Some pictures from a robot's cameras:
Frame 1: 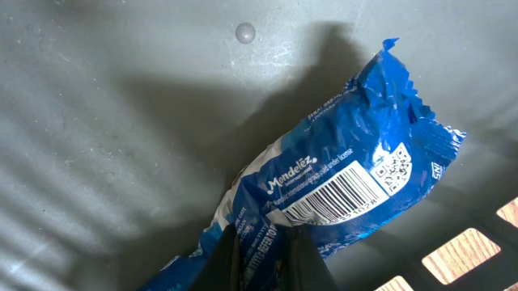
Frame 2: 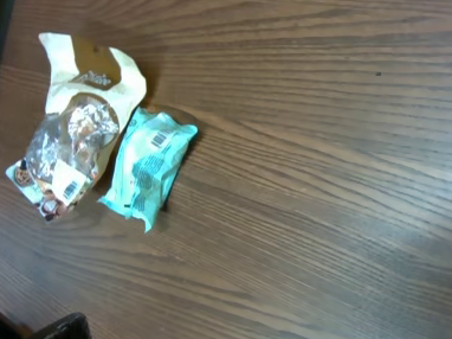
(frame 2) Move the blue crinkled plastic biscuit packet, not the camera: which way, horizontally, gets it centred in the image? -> right
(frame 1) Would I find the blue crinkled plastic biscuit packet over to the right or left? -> right
